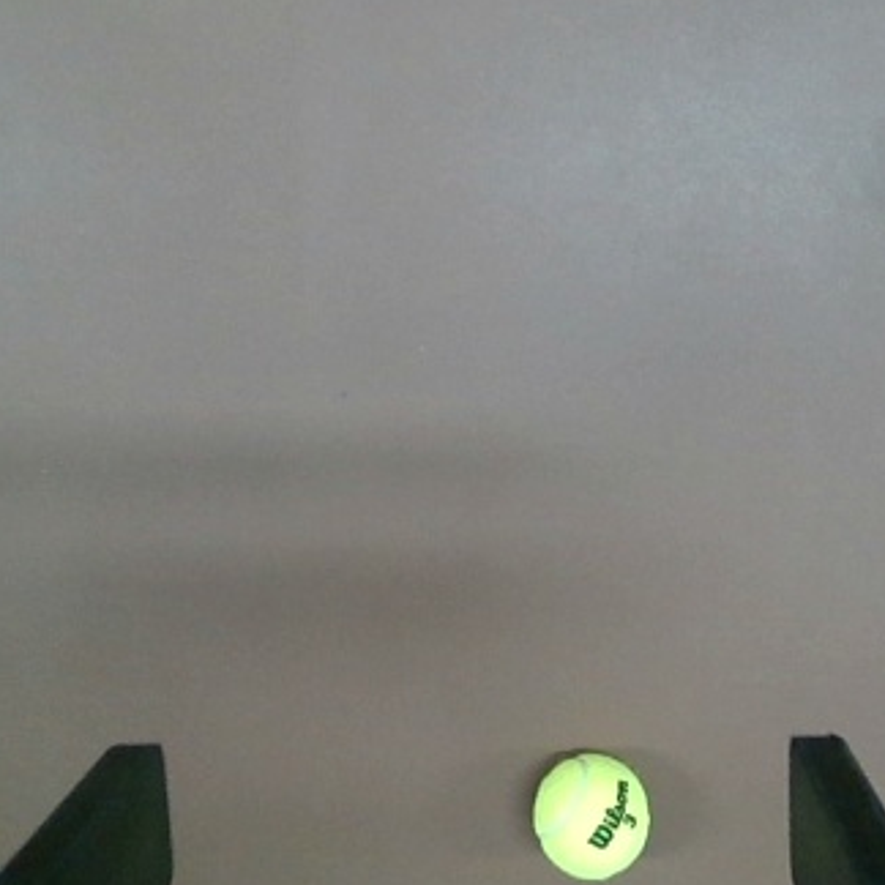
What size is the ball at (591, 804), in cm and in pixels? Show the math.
Actual size ≈ 6.9 cm
Edge pixels: (591, 755), (591, 880)
Size in the image = 880 - 755 = 125 px
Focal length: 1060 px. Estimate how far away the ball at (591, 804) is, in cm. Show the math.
Depth = focal length × actual size / size in the image = 1060 × 6.9 / 125 = 58.5 cm
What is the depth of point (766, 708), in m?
0.65
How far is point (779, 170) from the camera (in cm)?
61.9
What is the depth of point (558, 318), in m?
0.63
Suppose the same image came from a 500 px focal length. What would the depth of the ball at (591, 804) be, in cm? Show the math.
Depth = focal length × actual size / size in the image = 500 × 6.9 / 125 = 27.6 cm
